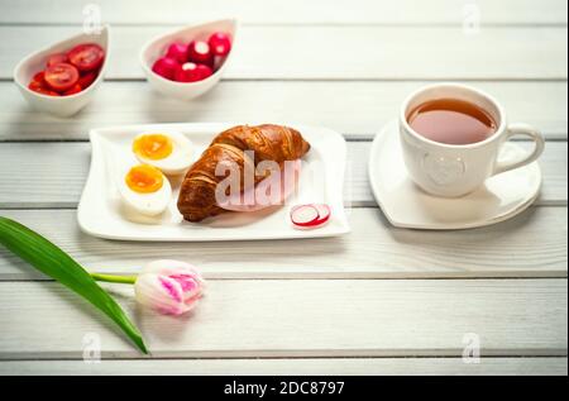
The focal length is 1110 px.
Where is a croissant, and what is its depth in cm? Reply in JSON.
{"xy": [240, 158], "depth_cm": 97.0}
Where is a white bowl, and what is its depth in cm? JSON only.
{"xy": [185, 37], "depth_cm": 114.1}
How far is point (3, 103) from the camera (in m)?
1.106
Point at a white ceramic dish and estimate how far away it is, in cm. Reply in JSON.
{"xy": [218, 228], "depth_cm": 96.1}
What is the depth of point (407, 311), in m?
0.920
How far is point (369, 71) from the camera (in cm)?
115.9
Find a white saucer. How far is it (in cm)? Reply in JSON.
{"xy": [444, 209], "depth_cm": 98.3}
